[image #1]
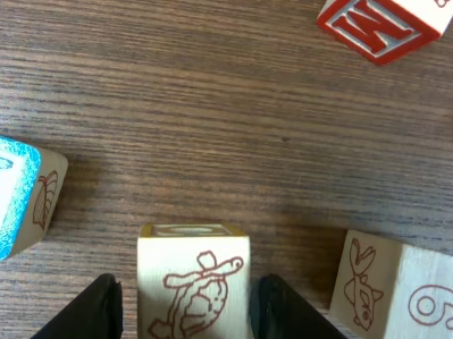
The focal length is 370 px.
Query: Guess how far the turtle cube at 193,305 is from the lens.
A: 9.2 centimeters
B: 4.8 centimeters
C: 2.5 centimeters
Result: A
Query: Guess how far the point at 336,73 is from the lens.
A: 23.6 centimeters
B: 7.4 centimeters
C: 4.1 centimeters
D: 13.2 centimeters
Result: D
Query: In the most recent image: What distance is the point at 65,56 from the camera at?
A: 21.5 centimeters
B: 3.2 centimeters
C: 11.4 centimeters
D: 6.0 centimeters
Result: C
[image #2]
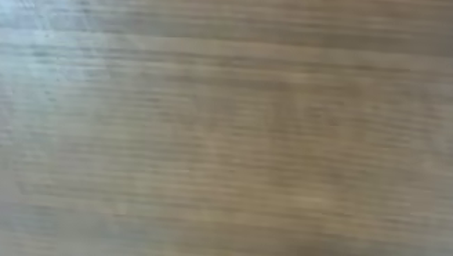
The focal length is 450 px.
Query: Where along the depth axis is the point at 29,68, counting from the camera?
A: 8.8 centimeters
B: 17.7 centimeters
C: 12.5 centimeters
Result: C
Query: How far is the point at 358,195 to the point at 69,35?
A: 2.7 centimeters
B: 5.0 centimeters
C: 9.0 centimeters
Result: C
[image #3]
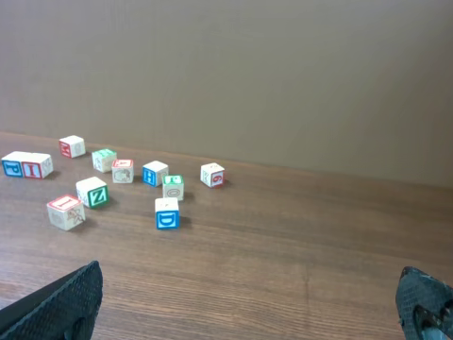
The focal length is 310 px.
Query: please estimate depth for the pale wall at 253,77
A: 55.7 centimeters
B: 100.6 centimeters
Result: A
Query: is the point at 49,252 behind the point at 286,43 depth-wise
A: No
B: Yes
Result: A
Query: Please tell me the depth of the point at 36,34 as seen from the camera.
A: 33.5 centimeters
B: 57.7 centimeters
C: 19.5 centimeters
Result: B
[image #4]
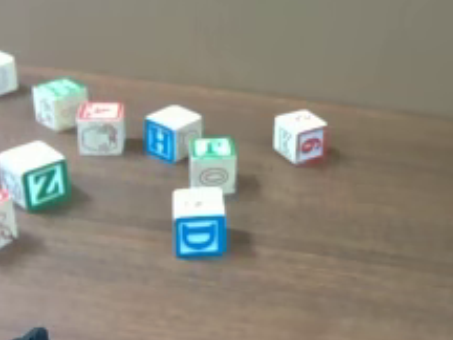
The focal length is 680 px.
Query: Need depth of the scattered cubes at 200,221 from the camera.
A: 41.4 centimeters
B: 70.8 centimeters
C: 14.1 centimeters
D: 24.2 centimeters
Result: A
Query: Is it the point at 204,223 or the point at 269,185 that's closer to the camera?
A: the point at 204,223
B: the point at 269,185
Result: A
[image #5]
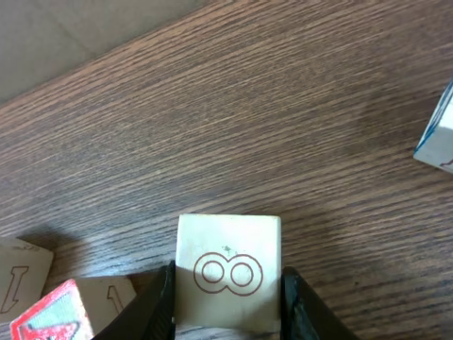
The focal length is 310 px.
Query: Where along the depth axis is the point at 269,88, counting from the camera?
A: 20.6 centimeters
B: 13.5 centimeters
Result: B
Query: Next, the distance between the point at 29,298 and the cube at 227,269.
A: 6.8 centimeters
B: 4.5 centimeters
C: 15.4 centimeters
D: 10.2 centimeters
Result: D
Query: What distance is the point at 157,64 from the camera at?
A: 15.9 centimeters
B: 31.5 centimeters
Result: A
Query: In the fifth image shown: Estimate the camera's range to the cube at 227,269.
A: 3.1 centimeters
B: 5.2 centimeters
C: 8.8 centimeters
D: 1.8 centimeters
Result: C
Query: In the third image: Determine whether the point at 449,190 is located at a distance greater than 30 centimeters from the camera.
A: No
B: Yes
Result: B
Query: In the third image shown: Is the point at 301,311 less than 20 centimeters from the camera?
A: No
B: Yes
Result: A
